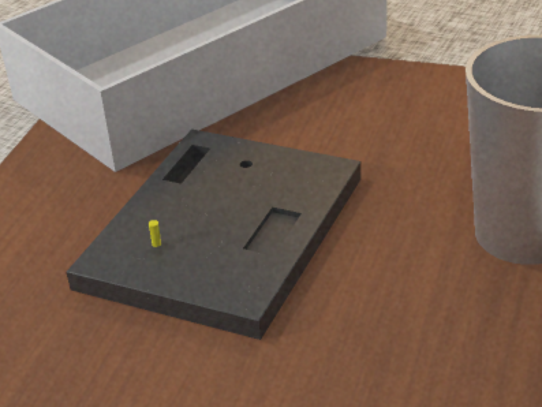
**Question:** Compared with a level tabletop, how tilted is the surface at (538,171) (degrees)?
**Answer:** 84°

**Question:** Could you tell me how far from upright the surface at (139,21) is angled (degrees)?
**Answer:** 0°

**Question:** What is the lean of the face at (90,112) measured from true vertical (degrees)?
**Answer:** 0°

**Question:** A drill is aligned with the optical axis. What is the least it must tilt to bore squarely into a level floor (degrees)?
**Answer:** 54°

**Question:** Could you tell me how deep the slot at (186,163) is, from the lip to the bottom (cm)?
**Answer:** 1.2 cm

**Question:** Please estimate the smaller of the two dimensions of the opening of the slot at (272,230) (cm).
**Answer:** 1.9 cm

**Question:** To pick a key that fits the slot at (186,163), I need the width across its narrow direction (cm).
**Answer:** 1.4 cm

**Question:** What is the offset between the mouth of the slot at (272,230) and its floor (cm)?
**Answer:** 0.4 cm

